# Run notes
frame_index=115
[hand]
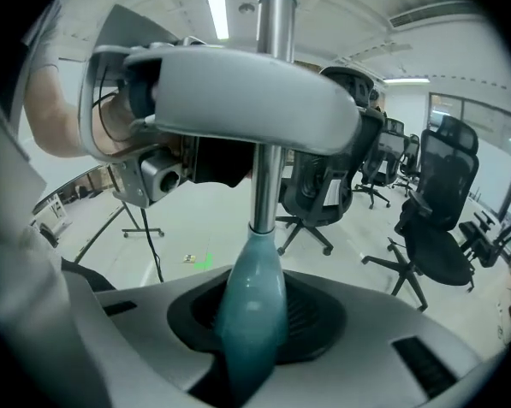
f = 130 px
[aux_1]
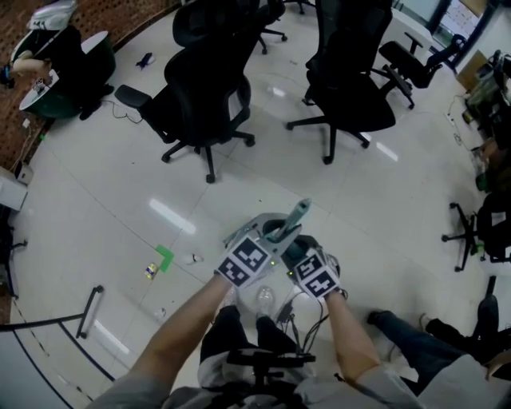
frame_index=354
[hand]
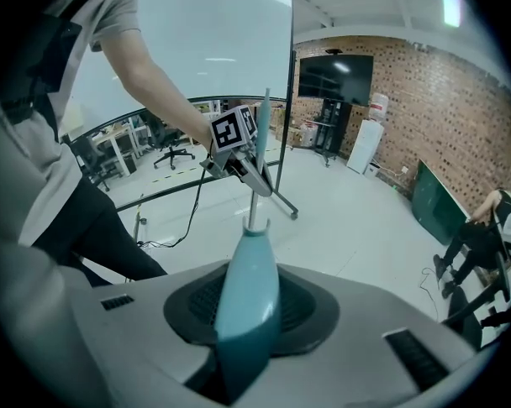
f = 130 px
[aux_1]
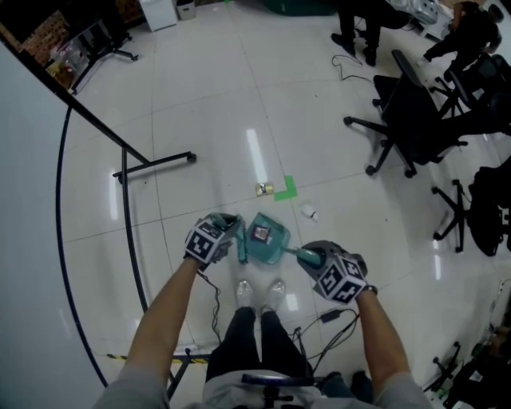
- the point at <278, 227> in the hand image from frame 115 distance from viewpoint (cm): 125
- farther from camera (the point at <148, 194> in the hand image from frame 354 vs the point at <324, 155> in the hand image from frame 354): point at <324, 155> in the hand image from frame 354
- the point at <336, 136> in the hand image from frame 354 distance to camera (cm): 193
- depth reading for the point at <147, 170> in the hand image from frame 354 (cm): 167
